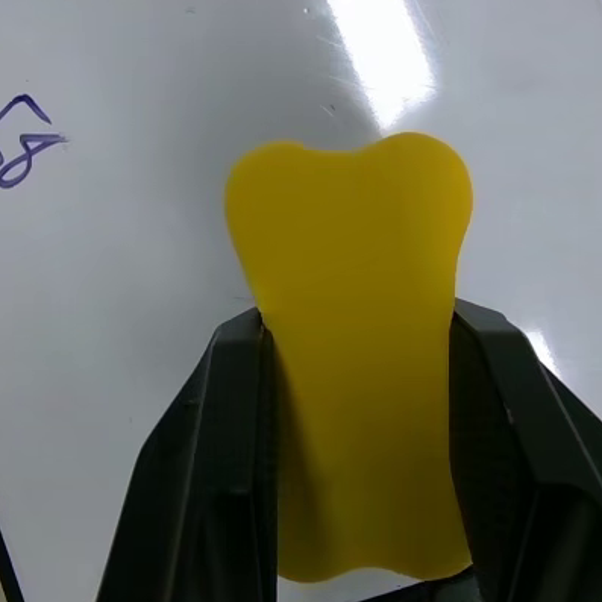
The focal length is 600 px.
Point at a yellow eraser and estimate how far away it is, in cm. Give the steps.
Pixel: (344, 237)
Edges: (347, 152), (357, 566)
Size in the image = sqrt((357 - 347)^2 + (566 - 152)^2) = 414 px
Real size: about 5.9 cm
Distance = focal length * real size / size in the image = 600 * 5.9 / 414 = 8.6 cm
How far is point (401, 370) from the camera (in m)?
0.08
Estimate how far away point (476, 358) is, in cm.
7.5
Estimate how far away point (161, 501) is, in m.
0.06
